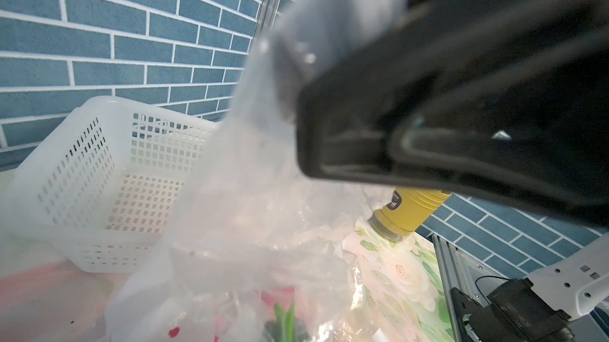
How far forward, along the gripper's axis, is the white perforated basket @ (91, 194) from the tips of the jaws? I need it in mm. around 206 millimetres
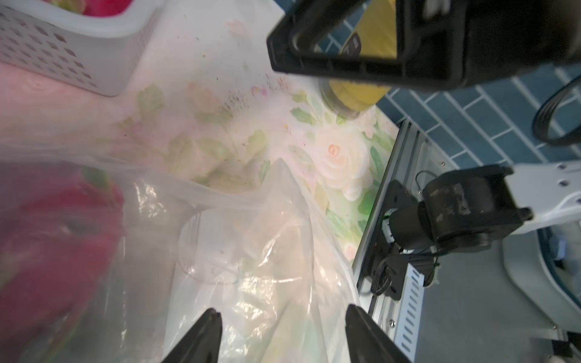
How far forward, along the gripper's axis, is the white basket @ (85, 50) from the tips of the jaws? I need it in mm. around 136 millimetres
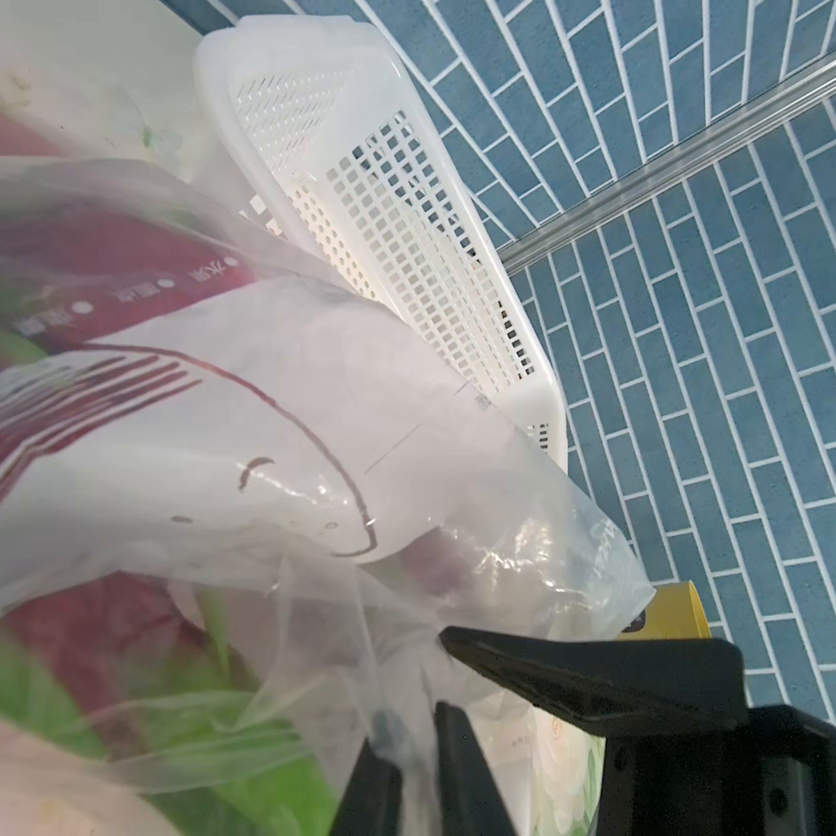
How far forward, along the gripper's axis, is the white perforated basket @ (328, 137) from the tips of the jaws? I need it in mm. around 377 millimetres
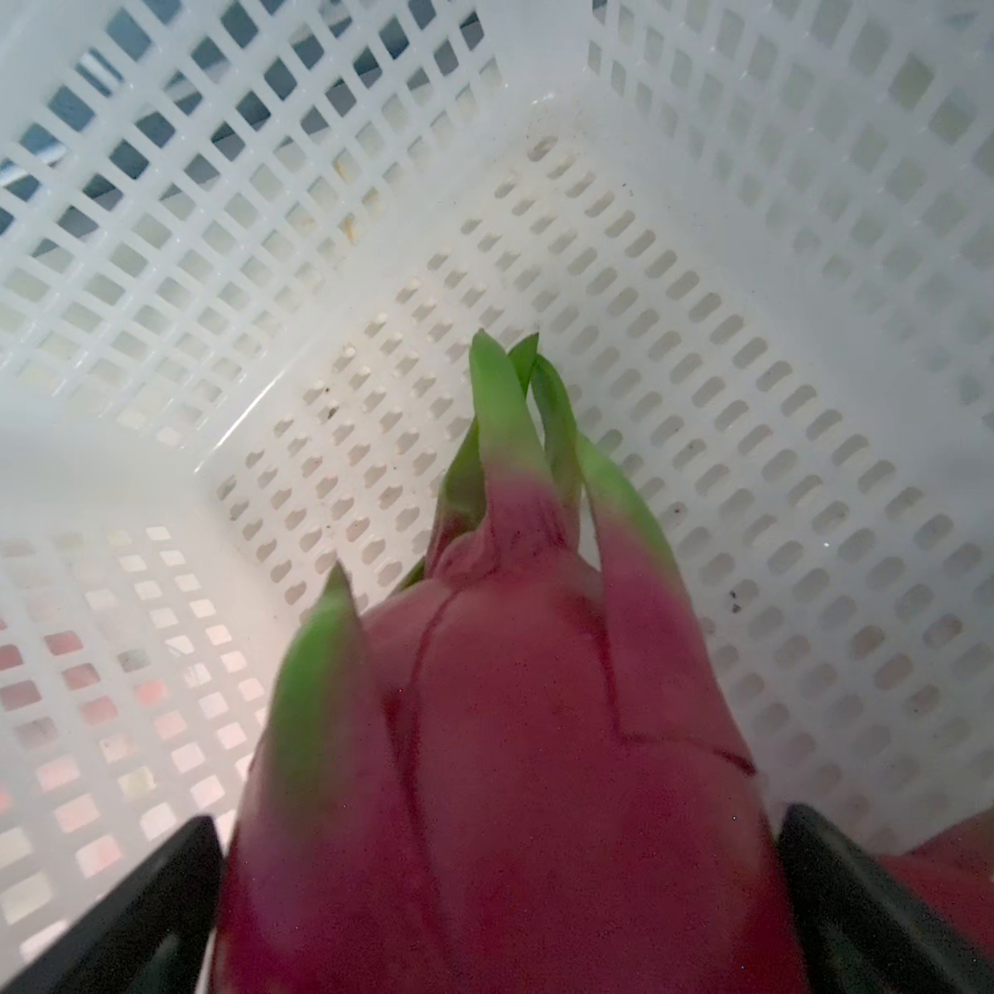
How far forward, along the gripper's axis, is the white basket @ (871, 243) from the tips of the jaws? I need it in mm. around 92 millimetres
